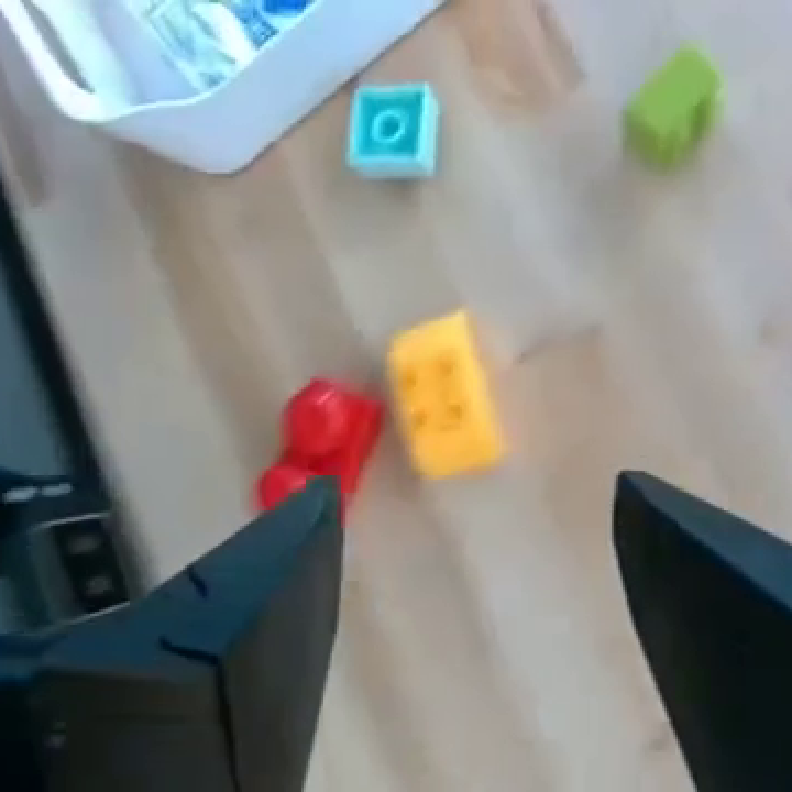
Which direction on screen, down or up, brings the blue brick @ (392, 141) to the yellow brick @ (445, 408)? Down.
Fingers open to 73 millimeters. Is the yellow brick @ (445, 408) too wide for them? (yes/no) No.
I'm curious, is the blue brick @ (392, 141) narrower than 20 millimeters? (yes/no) No.
